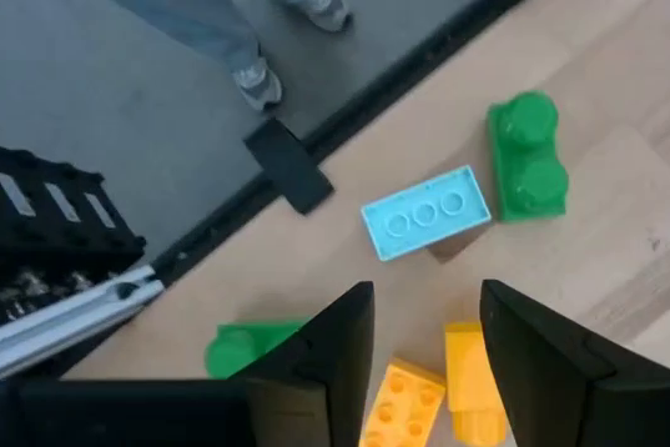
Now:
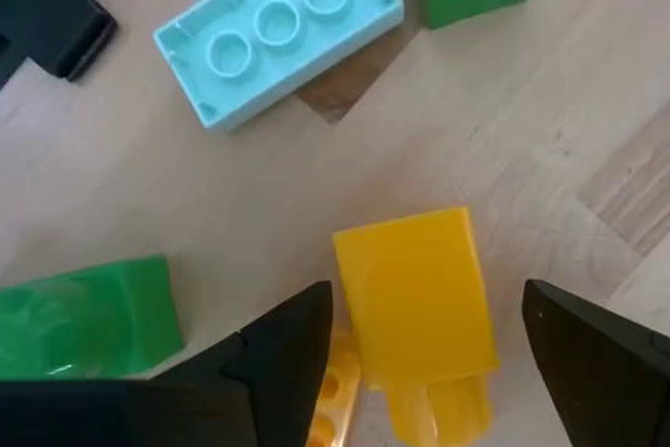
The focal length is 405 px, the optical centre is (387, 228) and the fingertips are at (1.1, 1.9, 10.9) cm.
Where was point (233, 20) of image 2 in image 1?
[402, 207]
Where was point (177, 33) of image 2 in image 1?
[373, 209]
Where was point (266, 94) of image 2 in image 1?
[414, 249]
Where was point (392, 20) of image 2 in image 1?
[485, 222]
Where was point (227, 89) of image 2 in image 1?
[394, 242]
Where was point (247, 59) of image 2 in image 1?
[407, 229]
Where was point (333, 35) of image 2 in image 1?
[454, 225]
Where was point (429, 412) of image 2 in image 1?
[475, 428]
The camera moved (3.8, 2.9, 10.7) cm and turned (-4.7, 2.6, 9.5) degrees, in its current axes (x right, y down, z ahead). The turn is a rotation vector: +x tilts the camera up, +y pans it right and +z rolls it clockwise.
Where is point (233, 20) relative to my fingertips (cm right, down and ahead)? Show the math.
Match in image 1: (402, 207)
Lens distortion: small
Corrected for the turn = (402, 207) rotated by (4.7, -2.6, -9.5) degrees = (377, 173)
Shift in y = 173 - 20 = 153 px
Pixels from centre = 173 - 228 = -55 px
Depth = (focal length · move down - pixels from centre · move ahead) / shift = (405 · 2.9 - (-55) · 10.7) / 153 = (1174.5 - (-588.5)) / 153 = 1763 / 153 = 11.5 cm
Right of the camera = (x - centre x) · depth / focal length = (233 - 387) · 11.5 / 405 = -4.4 cm
Down from the camera = (y - centre y) · depth / focal length = (20 - 228) · 11.5 / 405 = -5.9 cm
Offset = (right, down, depth) - fingertips = (-4.4, -5.9, 11.5) - (1.1, 1.9, 10.9) = (-5.5, -7.8, 0.6) cm
Would the fingertips close on that exact spot? no
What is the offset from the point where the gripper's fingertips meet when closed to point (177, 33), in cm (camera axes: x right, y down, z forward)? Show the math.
Match in image 1: (373, 209)
Lens distortion: small
Corrected for the turn = (373, 209) rotated by (4.7, -2.6, -9.5) degrees = (349, 180)
Shift in x = 349 - 177 = 172 px
Pixels from centre = 349 - 387 = -38 px
Depth = (focal length · move right - pixels from centre · move ahead) / shift = (405 · 3.8 - (-38) · 10.7) / 172 = (1539 - (-406.6)) / 172 = 1945.6 / 172 = 11.3 cm
Right of the camera = (x - centre x) · depth / focal length = (177 - 387) · 11.3 / 405 = -5.9 cm
Down from the camera = (y - centre y) · depth / focal length = (33 - 228) · 11.3 / 405 = -5.4 cm
Offset = (right, down, depth) - fingertips = (-5.9, -5.4, 11.3) - (1.1, 1.9, 10.9) = (-7.0, -7.3, 0.4) cm
Would the fingertips close on that exact spot? no
